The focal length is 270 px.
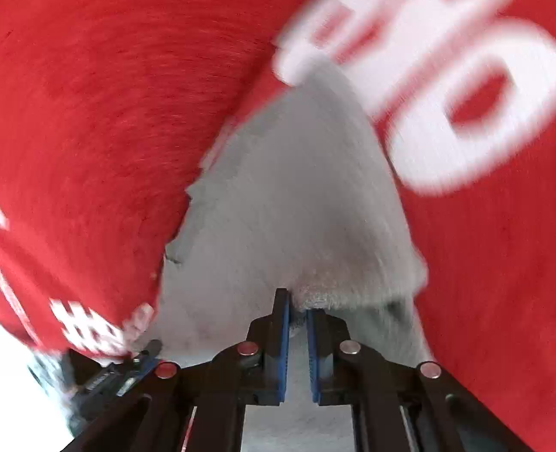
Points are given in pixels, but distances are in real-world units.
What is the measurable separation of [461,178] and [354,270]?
6.9 centimetres

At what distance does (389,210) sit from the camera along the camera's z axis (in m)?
0.119

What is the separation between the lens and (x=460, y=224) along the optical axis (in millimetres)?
101

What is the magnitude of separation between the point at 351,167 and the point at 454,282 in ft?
0.260

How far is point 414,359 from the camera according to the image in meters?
0.101

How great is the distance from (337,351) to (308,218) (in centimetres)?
8.6

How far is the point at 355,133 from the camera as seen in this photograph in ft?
0.452

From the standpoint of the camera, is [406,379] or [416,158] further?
[416,158]

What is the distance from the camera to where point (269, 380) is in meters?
0.070

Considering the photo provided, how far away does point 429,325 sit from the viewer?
0.108 m

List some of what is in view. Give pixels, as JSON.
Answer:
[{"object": "red cover", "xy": [87, 108]}]

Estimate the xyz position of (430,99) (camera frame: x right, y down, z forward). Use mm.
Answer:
(79, -67, 112)

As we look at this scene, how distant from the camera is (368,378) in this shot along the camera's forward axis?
0.061 meters

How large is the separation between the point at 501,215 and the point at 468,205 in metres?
0.018

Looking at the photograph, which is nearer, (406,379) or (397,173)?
(406,379)

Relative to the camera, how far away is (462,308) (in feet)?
0.317

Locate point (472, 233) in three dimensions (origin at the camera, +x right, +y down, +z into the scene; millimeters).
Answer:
(87, 3, 96)
